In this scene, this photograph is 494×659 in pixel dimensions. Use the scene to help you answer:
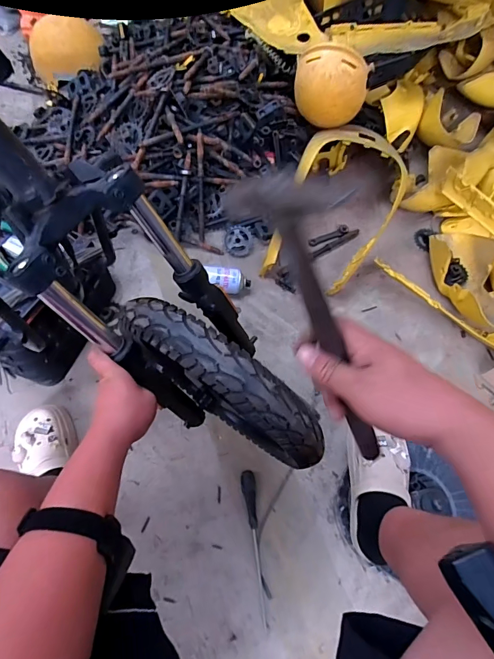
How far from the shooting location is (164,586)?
0.814 m

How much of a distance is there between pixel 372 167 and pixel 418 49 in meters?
0.341

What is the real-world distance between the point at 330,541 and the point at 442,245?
2.640ft

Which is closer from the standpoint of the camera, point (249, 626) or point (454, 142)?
point (249, 626)

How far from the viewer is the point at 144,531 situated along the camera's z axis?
859 mm

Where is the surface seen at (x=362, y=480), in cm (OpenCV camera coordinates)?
(21.9, 28.5, 75.6)

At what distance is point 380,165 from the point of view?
1301mm

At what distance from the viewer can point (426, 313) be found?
1.111 meters

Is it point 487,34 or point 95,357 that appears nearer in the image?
point 95,357

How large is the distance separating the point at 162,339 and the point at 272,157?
0.954m

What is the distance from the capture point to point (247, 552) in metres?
0.847

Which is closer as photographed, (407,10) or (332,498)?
(332,498)

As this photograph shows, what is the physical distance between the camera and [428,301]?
1.066 meters

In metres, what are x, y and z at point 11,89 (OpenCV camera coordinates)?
(-0.824, -0.841, 1.399)

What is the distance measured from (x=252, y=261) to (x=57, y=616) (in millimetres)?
951

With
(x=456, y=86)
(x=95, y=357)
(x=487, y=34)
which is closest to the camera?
(x=95, y=357)

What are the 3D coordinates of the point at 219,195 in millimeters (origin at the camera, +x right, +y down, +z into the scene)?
(-82, -393, 1177)

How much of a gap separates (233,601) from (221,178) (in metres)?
1.059

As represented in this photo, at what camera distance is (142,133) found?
116.3 centimetres

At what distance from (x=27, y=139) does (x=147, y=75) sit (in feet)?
1.415

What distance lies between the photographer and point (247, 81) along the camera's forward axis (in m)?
1.186

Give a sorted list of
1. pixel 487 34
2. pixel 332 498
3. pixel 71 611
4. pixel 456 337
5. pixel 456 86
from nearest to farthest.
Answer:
pixel 71 611 → pixel 332 498 → pixel 456 337 → pixel 487 34 → pixel 456 86

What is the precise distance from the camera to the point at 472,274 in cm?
117.0
